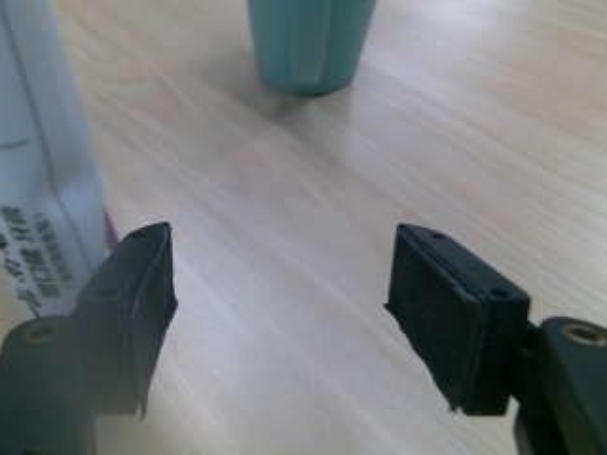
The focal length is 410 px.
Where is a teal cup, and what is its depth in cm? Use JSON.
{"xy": [310, 33], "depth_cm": 19.5}
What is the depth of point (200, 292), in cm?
18.6
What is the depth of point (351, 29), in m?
0.23
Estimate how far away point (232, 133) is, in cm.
24.8
